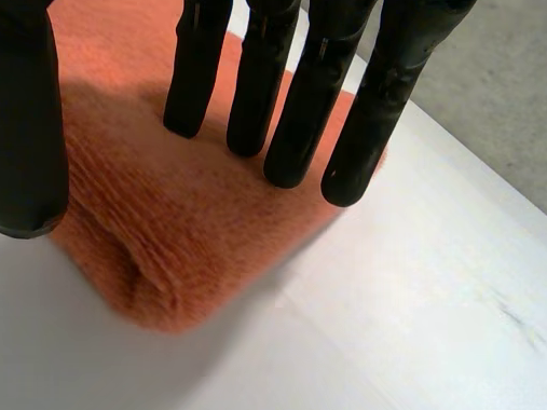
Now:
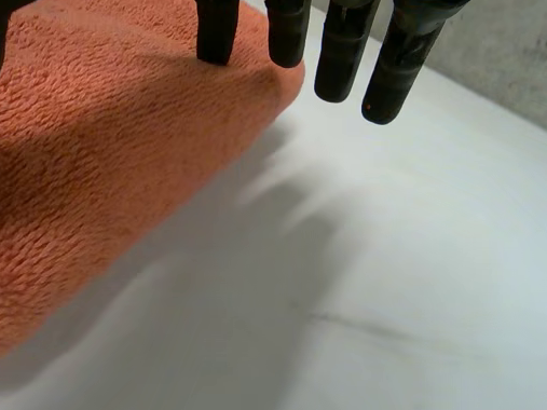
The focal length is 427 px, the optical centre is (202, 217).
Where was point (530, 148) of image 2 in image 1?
[405, 117]
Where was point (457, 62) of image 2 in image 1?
[368, 42]
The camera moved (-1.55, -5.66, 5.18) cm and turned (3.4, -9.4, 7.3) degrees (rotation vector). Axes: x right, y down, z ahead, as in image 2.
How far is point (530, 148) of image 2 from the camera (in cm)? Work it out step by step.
Match in image 1: (405, 117)
Lens distortion: small
Corrected for the turn = (405, 117) rotated by (-3.4, 9.4, -7.3) degrees = (480, 104)
Parallax in x = 480 - 530 = -50 px
Pixels from centre = 480 - 202 = 278 px
Depth = (focal length · move right - pixels from centre · move ahead) / parallax = (427 · (-1.55) - 278 · 5.18) / (-50) = (-661.85 - 1440.04) / (-50) = -2101.89 / (-50) = 42.0 cm
